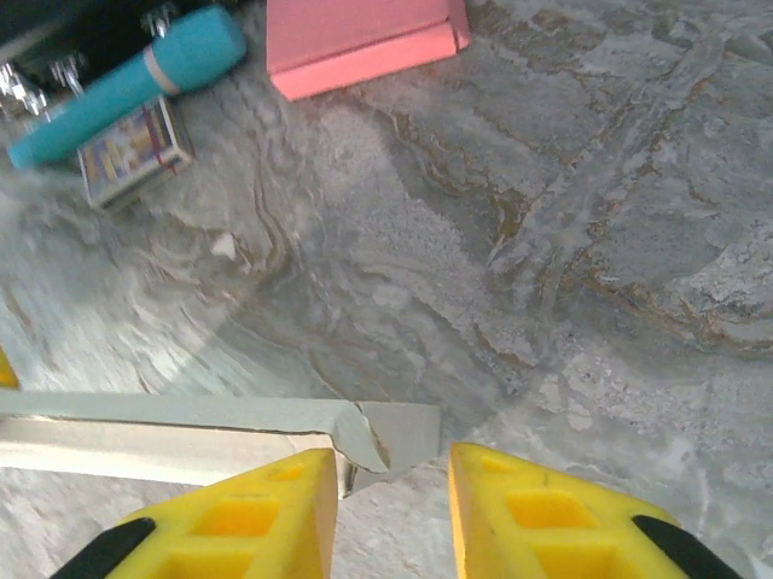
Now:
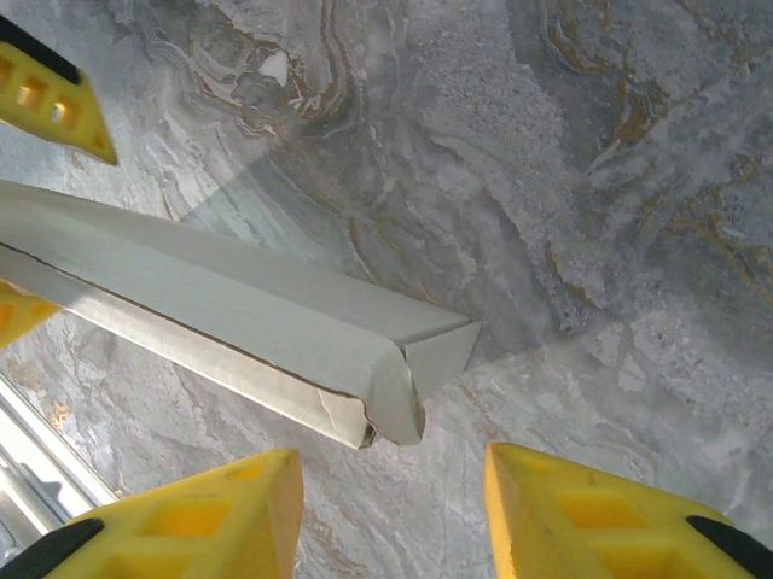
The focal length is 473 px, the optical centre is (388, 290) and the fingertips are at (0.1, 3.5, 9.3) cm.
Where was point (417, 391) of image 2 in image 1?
[377, 434]
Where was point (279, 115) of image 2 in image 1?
[233, 282]
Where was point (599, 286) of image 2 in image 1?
[527, 348]
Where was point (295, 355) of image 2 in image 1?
[272, 420]
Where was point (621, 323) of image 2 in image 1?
[554, 374]
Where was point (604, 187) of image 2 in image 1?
[504, 271]
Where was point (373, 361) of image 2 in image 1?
[334, 413]
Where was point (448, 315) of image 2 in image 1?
[409, 403]
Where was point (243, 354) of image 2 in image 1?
[232, 430]
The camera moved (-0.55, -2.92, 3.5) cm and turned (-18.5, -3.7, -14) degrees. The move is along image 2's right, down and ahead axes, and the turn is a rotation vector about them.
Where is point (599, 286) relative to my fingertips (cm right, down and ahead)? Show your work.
Same point in image 1: (527, 348)
Lens distortion: small
With the camera's turn undone = (527, 348) rotated by (18.5, 3.7, 14) degrees = (561, 232)
Parallax in y = 232 − 286 = -54 px
Pixels from centre = 232 − 290 = -58 px
Depth = (focal length × move down − pixels from centre × move ahead) / parallax = (473 × (-2.92) − (-58) × 3.5) / (-54) = (-1381.16 − (-203)) / (-54) = -1178.16 / (-54) = 21.8 cm
Right of the camera = (x − centre x) × depth / focal length = (599 − 388) × 21.8 / 473 = 9.7 cm
Down from the camera = (y − centre y) × depth / focal length = (286 − 290) × 21.8 / 473 = -0.2 cm
Offset = (right, down, depth) − fingertips = (9.7, -0.2, 21.8) − (0.1, 3.5, 9.3) = (9.6, -3.7, 12.5) cm
Would the fingertips close on that exact spot? no
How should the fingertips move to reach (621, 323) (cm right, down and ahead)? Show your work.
Same point in image 1: (554, 374)
Lens distortion: small
With the camera's turn undone = (554, 374) rotated by (18.5, 3.7, 14) degrees = (579, 263)
Parallax in y = 263 − 323 = -60 px
Pixels from centre = 263 − 290 = -27 px
Depth = (focal length × move down − pixels from centre × move ahead) / parallax = (473 × (-2.92) − (-27) × 3.5) / (-60) = (-1381.16 − (-94.5)) / (-60) = -1286.66 / (-60) = 21.4 cm
Right of the camera = (x − centre x) × depth / focal length = (621 − 388) × 21.4 / 473 = 10.5 cm
Down from the camera = (y − centre y) × depth / focal length = (323 − 290) × 21.4 / 473 = 1.5 cm
Offset = (right, down, depth) − fingertips = (10.5, 1.5, 21.4) − (0.1, 3.5, 9.3) = (10.4, -2.0, 12.1) cm
Would the fingertips close on that exact spot? no
